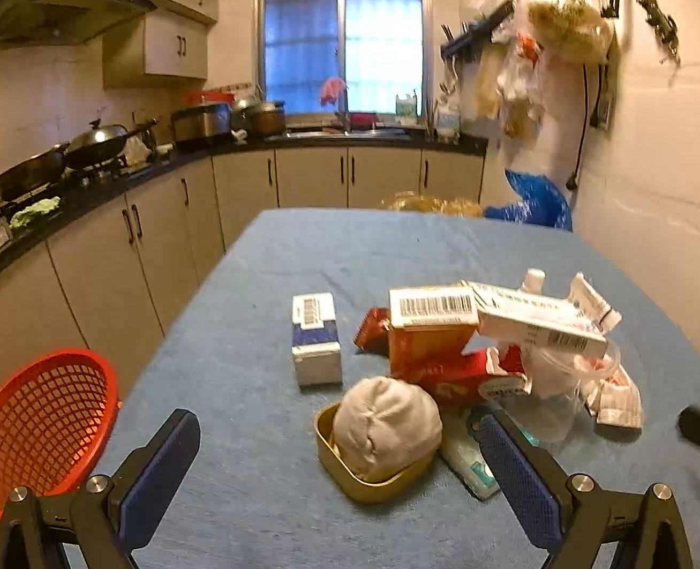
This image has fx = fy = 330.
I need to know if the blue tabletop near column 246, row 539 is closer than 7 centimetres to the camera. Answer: no
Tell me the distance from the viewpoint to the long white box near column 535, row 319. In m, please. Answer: 0.168 metres
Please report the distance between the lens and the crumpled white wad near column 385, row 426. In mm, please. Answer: 150 millimetres
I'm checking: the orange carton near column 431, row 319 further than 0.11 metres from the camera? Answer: yes
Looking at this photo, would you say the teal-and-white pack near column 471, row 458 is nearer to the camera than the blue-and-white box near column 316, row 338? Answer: yes
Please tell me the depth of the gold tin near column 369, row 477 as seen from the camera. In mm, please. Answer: 152 millimetres
